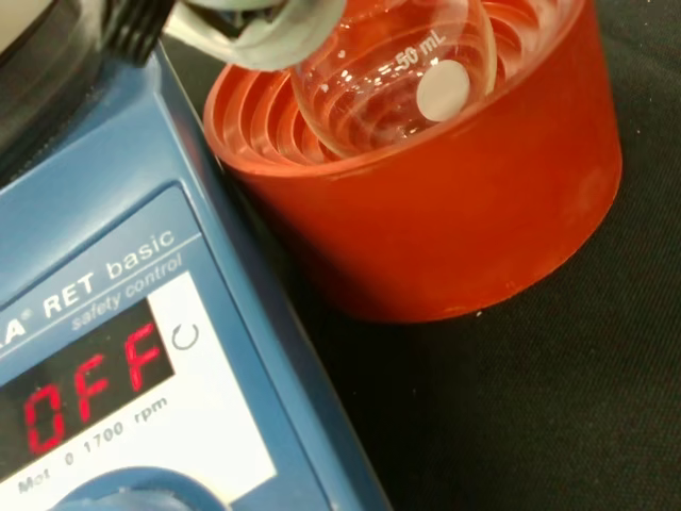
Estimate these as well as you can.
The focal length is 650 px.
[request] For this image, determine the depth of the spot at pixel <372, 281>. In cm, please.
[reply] Approx. 14.6 centimetres.
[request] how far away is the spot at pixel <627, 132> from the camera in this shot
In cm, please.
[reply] Approx. 16.7 centimetres.
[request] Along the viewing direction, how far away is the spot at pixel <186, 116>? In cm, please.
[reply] Approx. 15.4 centimetres.
